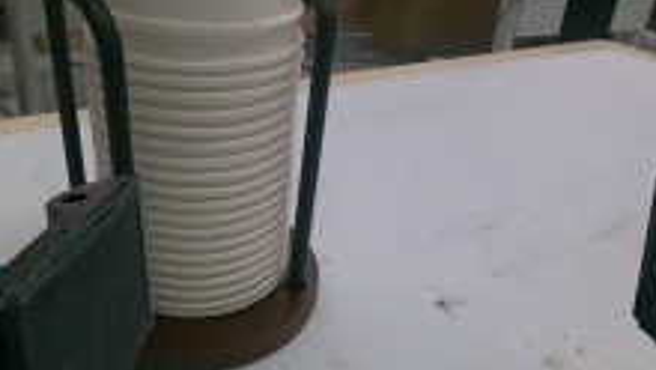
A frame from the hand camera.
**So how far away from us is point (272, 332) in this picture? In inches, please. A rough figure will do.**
10 inches.

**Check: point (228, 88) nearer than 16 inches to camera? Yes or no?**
Yes.

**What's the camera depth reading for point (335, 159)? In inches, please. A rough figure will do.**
16 inches.

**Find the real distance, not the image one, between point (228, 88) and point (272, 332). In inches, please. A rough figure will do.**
4 inches.

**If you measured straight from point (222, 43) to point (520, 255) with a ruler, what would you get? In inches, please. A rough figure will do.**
8 inches.

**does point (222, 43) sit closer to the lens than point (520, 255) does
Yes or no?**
Yes.

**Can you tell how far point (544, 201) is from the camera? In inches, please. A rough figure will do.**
15 inches.

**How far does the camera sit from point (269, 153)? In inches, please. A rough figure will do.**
9 inches.

